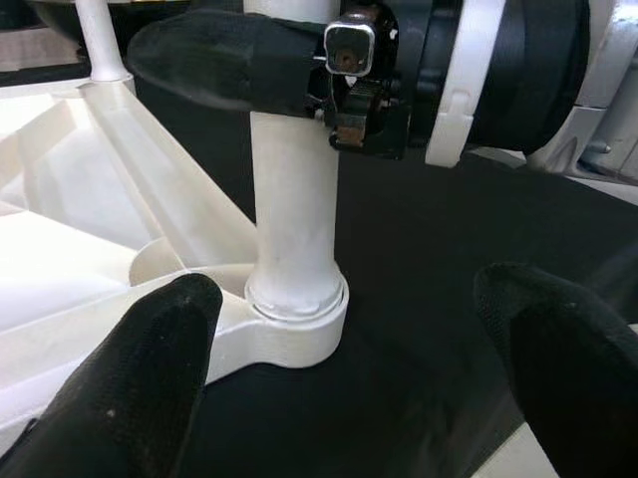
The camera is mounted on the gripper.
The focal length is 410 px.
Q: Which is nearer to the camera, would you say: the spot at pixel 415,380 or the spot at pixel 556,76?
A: The spot at pixel 556,76, I think.
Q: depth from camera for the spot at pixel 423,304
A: It's about 0.275 m away.
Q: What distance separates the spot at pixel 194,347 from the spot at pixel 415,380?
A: My estimate is 0.177 m.
